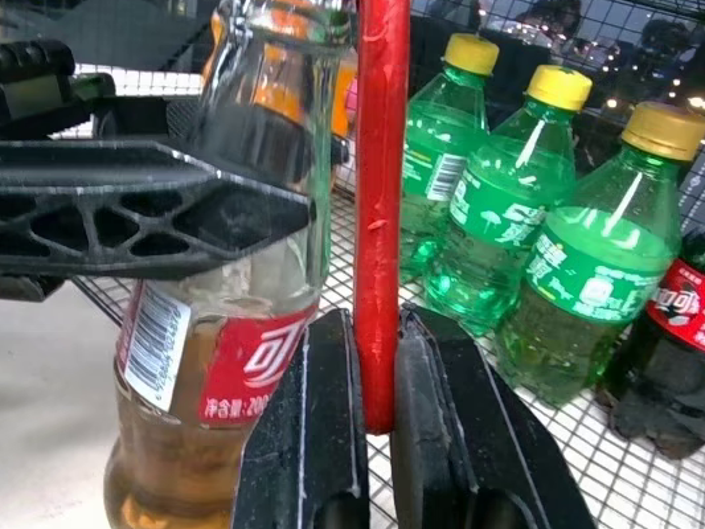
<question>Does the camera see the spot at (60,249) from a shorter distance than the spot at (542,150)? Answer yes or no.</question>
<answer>Yes</answer>
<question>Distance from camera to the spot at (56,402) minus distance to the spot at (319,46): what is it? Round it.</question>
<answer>10 cm</answer>
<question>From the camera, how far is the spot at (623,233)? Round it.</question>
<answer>25 cm</answer>
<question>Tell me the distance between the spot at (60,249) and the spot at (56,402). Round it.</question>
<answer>15 cm</answer>
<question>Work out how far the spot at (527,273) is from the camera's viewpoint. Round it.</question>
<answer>29 cm</answer>
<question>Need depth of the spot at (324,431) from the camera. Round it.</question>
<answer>6 cm</answer>
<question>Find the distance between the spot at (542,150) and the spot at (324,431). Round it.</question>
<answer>27 cm</answer>
